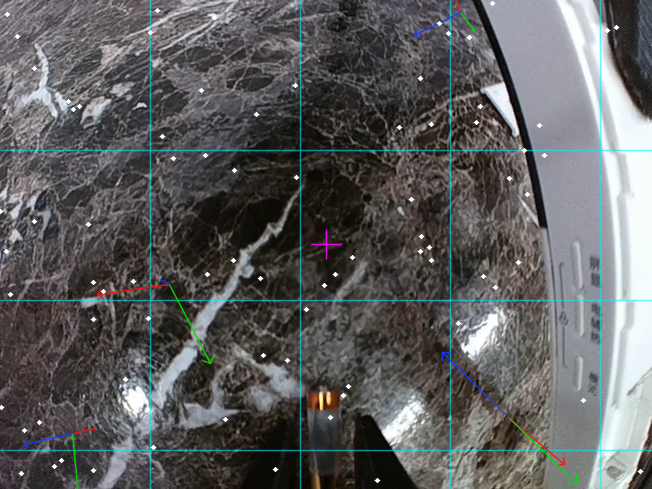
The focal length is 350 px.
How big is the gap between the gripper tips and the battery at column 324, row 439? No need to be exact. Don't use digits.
Fifteen millimetres
